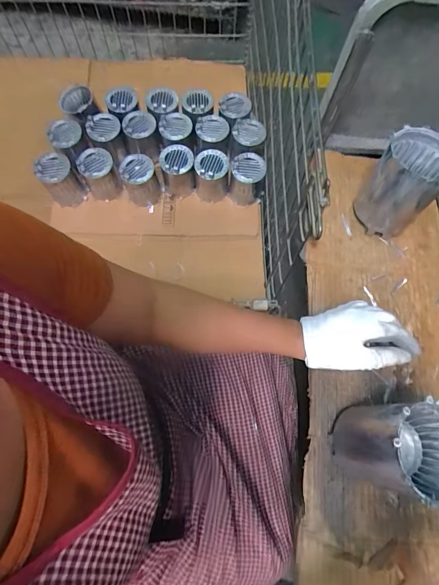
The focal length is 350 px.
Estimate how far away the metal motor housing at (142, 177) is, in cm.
95.5
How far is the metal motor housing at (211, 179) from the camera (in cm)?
95.0
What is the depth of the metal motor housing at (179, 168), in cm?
95.8
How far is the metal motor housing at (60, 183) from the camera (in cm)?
92.4
